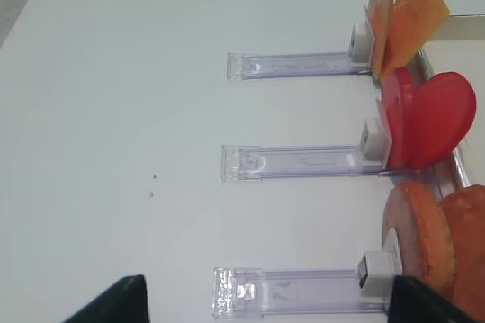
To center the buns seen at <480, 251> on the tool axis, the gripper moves 0.136 m right and 0.067 m down.
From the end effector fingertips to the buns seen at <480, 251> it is 0.208 m.
